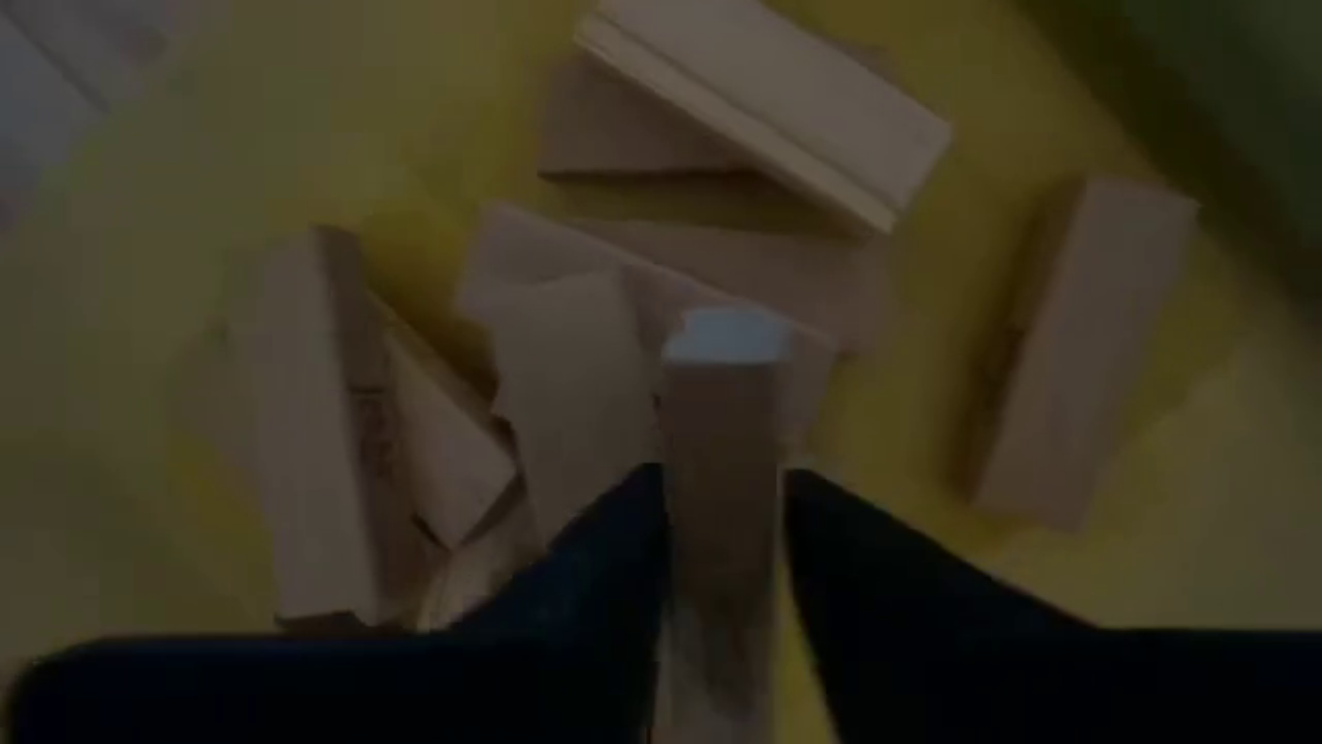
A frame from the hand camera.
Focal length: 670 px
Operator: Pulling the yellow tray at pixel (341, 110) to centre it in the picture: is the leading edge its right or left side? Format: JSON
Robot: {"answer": "right"}
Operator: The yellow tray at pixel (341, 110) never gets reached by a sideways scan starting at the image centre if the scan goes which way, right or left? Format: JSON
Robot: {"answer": "right"}
